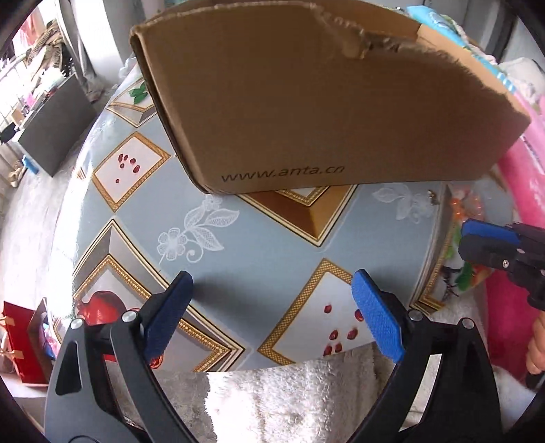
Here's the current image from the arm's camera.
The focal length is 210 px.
- camera-to-box at pixel x=323, y=100 distance (metres): 0.077
- the surface at x=426, y=254 observed depth (metres): 0.126
- estimated depth of the surface at x=378, y=313 (metres): 0.081
- measured depth of the surface at x=414, y=115 (metres): 0.083
